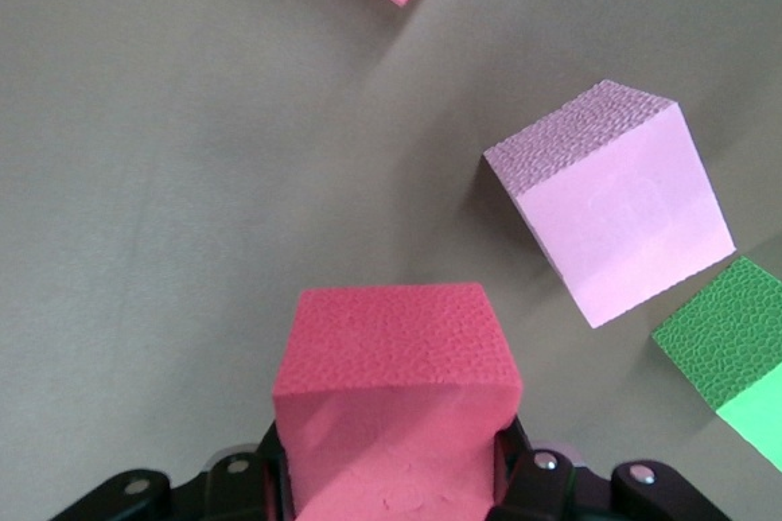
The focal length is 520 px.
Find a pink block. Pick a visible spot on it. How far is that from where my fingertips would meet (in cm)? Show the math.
Where the fingertips would meet: at (399, 412), depth ~ 16.4 cm
Pink block: at (614, 199), depth ~ 17.5 cm
Forward = object depth - fingertip depth = 17.5 - 16.4 = 1.1 cm
Right of the fingertips ~ 7.2 cm
Down from the fingertips ~ -6.7 cm
Straight-line distance = sqrt(forward**2 + right**2 + down**2) = sqrt(1.1**2 + 7.2**2 + (-6.7)**2) = 9.9 cm
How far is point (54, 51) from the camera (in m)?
0.198
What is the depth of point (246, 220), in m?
0.229
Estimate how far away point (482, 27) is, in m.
0.208
